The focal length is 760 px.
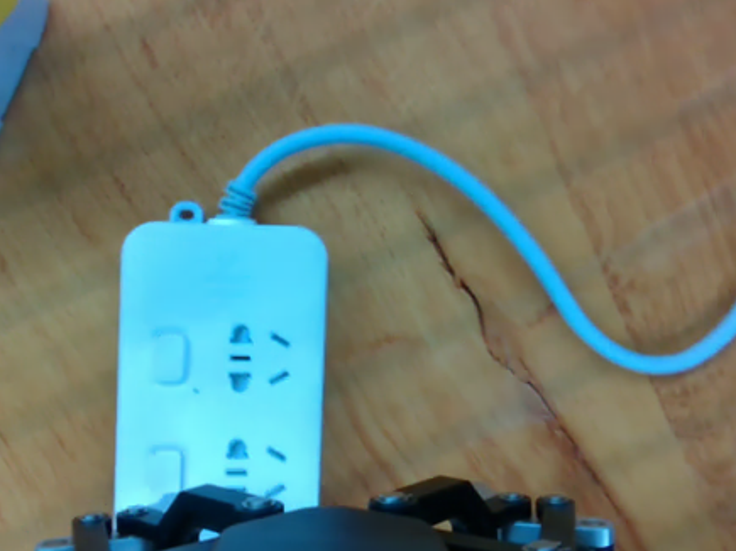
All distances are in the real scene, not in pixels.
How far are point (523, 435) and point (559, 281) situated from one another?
0.07 m

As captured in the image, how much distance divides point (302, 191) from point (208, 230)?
0.05 m

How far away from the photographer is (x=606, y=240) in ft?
1.06

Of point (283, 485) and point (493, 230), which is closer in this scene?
point (283, 485)

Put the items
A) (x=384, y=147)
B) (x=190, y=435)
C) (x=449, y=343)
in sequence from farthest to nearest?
(x=449, y=343)
(x=384, y=147)
(x=190, y=435)

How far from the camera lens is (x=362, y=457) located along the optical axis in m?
0.31

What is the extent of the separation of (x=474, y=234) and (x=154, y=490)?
15.9 cm

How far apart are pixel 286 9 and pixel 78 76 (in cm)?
8.5

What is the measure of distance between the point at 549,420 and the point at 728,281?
0.313ft

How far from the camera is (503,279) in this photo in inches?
12.48

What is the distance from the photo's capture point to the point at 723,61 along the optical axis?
0.33 m

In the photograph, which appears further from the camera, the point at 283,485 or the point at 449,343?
the point at 449,343

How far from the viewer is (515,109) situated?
0.32 m

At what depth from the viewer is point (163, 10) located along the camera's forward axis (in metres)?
0.30

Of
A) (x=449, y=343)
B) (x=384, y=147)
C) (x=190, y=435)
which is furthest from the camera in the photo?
(x=449, y=343)

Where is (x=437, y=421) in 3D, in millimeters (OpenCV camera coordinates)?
(29, 60, 316)

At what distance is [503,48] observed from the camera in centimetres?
31.4

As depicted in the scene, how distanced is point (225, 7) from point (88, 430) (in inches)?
6.89

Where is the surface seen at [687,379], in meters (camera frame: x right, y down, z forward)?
(0.134, 0.044, 0.328)

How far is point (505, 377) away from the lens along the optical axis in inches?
12.54

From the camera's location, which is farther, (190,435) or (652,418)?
(652,418)

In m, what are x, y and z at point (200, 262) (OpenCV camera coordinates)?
(-0.060, -0.005, 0.272)

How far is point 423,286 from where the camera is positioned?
0.31 meters
